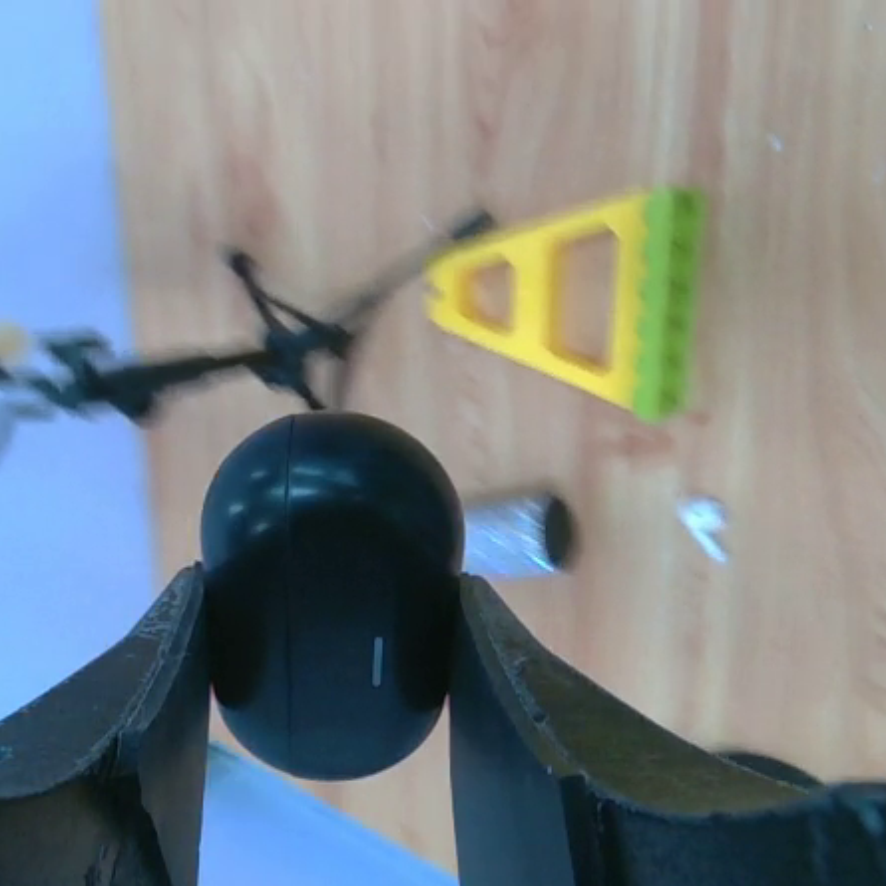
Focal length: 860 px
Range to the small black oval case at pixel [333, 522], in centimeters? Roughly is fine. 12
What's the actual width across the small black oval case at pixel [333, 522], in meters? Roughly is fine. 0.04
